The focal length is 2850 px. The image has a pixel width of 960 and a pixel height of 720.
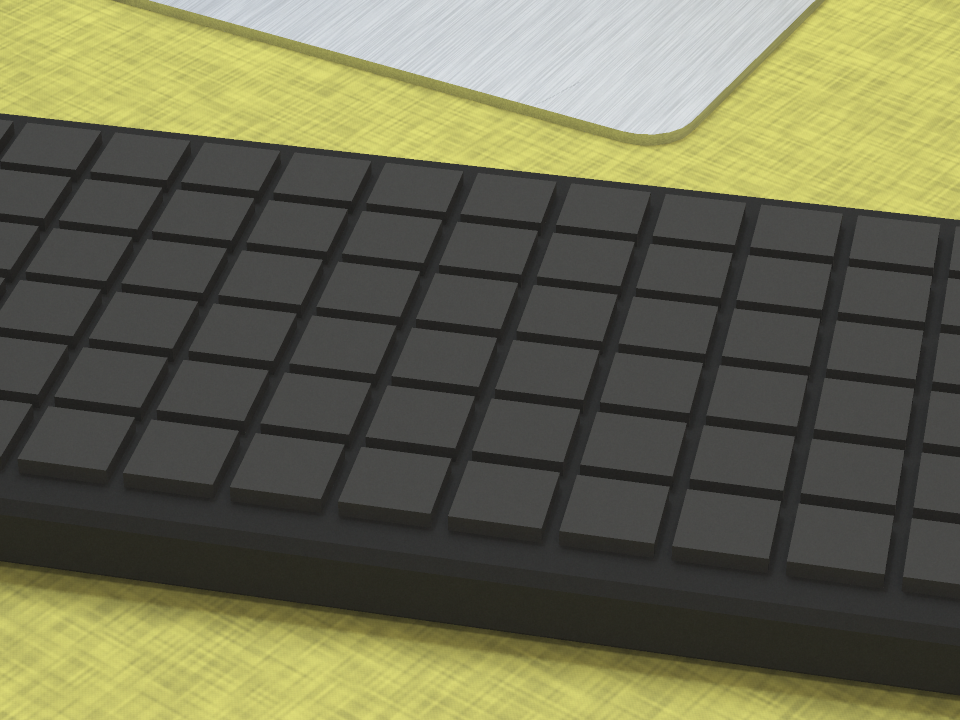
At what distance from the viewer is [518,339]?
1.721 ft

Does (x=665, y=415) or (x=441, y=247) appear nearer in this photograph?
(x=665, y=415)

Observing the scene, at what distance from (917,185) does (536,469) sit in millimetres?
149

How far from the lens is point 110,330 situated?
1.718ft

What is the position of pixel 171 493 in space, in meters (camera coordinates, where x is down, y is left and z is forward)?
(0.023, 0.053, 0.488)

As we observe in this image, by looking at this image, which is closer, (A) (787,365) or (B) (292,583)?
(B) (292,583)

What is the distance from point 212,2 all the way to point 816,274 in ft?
0.617

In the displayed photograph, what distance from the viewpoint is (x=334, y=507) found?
1.589 ft

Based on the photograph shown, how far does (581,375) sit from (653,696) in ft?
0.231

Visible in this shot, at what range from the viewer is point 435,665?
472 mm

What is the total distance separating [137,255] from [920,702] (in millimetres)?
179

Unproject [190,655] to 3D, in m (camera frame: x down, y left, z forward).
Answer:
(0.049, 0.048, 0.474)

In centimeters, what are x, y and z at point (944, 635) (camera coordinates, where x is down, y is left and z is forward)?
(4.4, -7.5, 45.8)

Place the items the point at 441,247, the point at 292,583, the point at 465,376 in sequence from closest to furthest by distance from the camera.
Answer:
1. the point at 292,583
2. the point at 465,376
3. the point at 441,247

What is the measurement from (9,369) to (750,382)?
0.133 meters

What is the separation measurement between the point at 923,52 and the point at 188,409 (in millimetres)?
224

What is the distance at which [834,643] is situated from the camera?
46.3cm

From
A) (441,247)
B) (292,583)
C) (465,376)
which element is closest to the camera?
(292,583)

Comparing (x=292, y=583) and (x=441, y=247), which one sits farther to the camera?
(x=441, y=247)

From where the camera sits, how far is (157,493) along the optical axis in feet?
1.600

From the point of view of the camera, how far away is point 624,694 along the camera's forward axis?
0.466 metres

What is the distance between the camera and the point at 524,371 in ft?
1.682

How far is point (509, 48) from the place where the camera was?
64.4 centimetres
